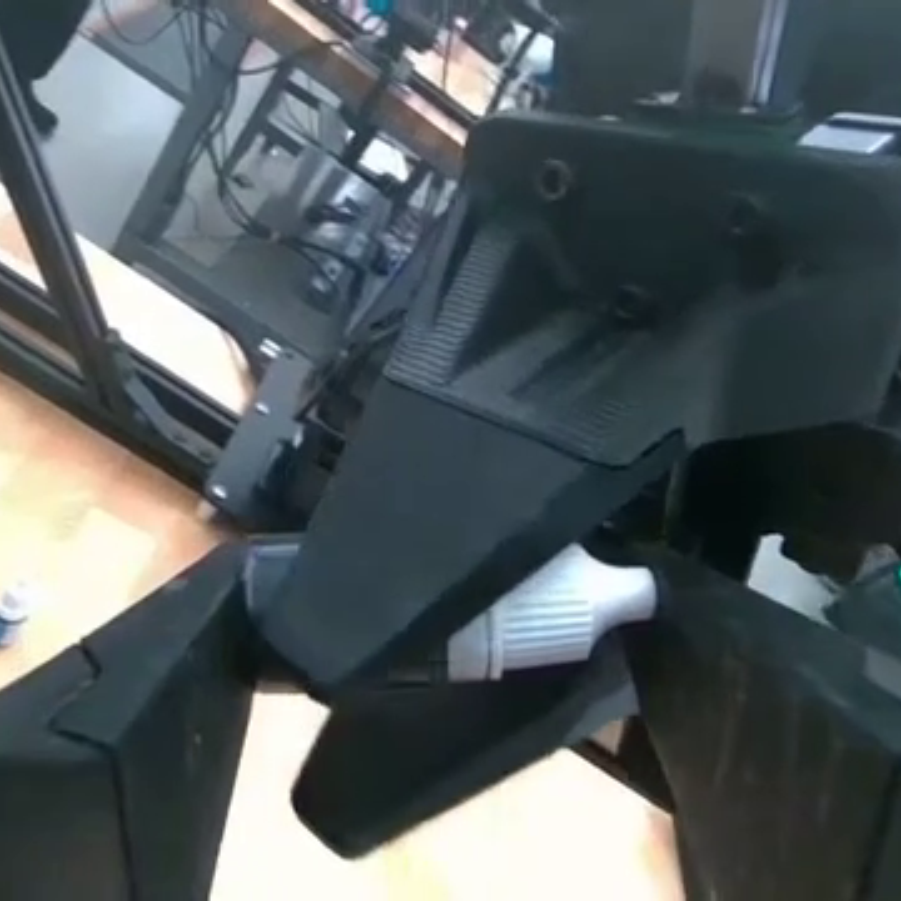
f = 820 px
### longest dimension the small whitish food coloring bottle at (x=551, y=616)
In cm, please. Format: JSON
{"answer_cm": 2.5}

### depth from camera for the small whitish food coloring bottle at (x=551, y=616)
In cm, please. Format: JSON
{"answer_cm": 8.9}

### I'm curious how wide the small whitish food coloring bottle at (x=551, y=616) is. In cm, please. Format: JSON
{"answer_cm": 1.1}

